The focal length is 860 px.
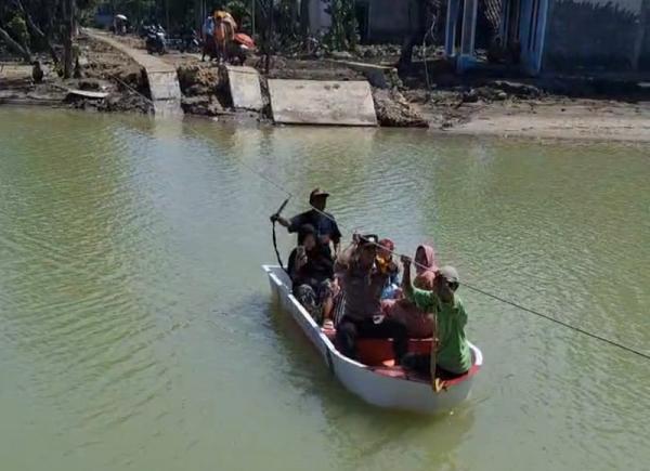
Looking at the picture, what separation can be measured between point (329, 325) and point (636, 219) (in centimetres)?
755

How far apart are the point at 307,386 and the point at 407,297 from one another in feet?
4.14

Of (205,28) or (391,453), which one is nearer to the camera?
(391,453)

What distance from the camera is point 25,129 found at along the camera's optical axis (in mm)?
19641

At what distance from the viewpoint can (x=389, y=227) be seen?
492 inches

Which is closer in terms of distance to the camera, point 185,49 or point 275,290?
point 275,290

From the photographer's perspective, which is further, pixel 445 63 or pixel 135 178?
pixel 445 63

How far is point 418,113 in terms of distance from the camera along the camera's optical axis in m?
23.1

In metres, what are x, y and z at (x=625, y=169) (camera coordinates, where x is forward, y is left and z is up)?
(17.39, -6.06, 1.33)

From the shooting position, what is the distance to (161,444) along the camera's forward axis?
6.50 metres

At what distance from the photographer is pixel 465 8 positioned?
90.0ft

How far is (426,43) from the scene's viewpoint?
34.2 metres

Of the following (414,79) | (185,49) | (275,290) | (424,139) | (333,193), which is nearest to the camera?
(275,290)

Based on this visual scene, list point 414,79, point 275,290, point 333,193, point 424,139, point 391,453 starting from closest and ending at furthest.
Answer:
1. point 391,453
2. point 275,290
3. point 333,193
4. point 424,139
5. point 414,79

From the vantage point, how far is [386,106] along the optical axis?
22.7 metres

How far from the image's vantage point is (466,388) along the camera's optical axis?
674 cm

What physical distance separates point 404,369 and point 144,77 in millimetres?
18680

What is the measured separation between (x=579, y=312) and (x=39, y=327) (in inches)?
224

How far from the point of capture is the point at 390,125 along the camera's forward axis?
880 inches

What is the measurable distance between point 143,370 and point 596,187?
10544mm

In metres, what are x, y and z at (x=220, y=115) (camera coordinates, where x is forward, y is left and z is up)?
(22.61, 2.74, 3.15)

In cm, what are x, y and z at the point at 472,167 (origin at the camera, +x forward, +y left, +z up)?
(1738, -298, 138)

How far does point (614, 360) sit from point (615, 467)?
1982 millimetres
